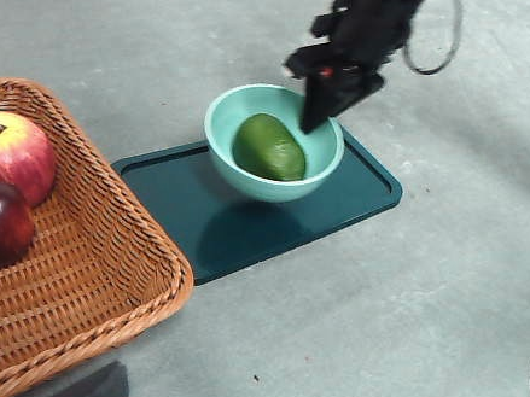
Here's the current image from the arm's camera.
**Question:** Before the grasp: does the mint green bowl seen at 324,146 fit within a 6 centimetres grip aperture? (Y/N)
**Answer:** N.

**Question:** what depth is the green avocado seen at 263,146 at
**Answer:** 50.2 centimetres.

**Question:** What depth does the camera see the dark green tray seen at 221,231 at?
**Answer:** 50.2 centimetres.

